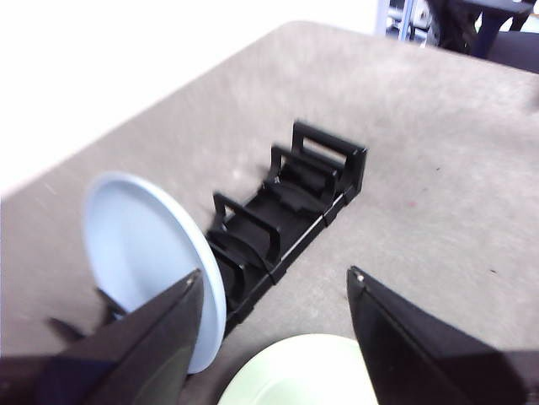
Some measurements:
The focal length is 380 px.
Q1. If the end effector wanted to touch the green plate at <299, 371>, how should it shift along each of its own axes, in cm? Round it.
A1. right: 2 cm, then down: 22 cm, then forward: 19 cm

